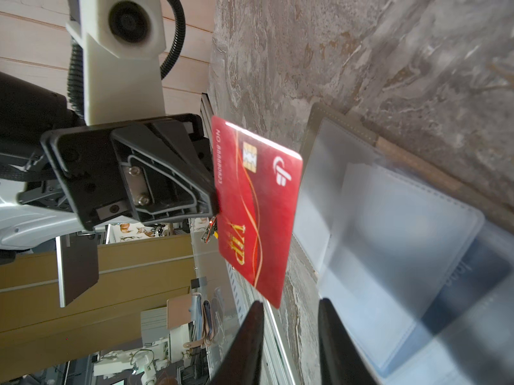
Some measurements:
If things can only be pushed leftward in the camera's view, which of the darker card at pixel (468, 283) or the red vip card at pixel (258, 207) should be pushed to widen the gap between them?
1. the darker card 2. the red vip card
2. the red vip card
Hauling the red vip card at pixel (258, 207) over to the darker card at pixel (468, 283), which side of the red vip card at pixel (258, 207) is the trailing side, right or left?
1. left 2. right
1. left
